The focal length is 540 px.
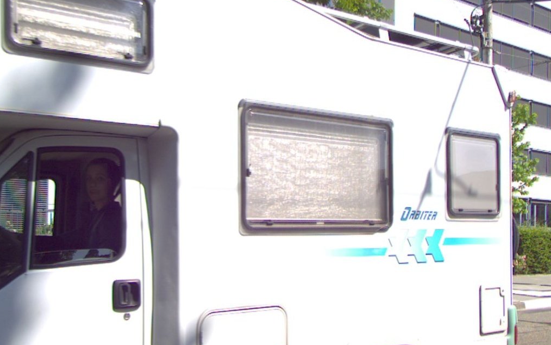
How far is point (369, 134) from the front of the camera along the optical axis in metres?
3.85

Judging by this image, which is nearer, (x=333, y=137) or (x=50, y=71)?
(x=50, y=71)

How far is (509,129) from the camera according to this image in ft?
15.4

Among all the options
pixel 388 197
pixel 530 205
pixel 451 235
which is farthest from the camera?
pixel 530 205

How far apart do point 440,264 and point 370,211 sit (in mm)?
756

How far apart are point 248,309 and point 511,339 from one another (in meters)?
2.61

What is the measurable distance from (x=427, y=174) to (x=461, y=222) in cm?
50

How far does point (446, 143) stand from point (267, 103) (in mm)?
1642

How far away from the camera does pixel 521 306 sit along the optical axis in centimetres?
465

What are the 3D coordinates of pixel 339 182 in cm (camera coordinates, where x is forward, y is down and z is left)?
(374, 7, -44)

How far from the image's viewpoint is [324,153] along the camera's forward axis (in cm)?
367

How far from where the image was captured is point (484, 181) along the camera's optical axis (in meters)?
4.46

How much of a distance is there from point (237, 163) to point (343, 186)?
2.72 feet

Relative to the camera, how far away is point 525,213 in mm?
4737

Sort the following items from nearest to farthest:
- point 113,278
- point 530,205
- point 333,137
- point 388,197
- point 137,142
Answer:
point 113,278 < point 137,142 < point 333,137 < point 388,197 < point 530,205

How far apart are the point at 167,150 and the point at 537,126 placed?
3453mm

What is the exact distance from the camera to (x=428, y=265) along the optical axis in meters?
4.05

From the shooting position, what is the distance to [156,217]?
4370 mm

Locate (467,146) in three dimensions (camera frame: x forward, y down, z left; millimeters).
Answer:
(4404, -188, -1518)

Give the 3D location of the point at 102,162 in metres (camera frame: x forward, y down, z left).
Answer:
(2.96, -0.05, 0.97)

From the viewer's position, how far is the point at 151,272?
2.95m

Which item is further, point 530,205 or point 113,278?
point 530,205

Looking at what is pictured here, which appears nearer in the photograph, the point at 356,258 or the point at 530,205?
the point at 356,258
